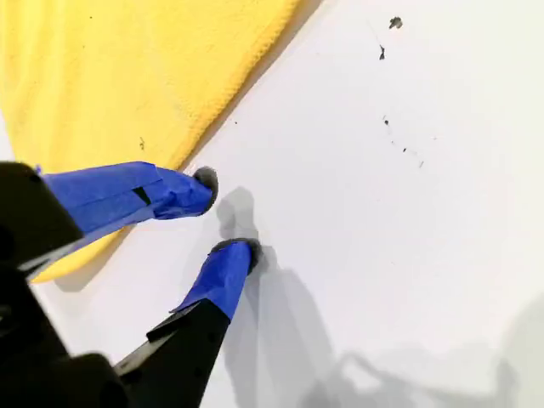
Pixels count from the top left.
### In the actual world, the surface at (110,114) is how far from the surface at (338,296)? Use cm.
I'd say 15.2 cm.

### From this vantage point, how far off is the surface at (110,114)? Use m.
Depth: 0.205 m.

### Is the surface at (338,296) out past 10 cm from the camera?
yes

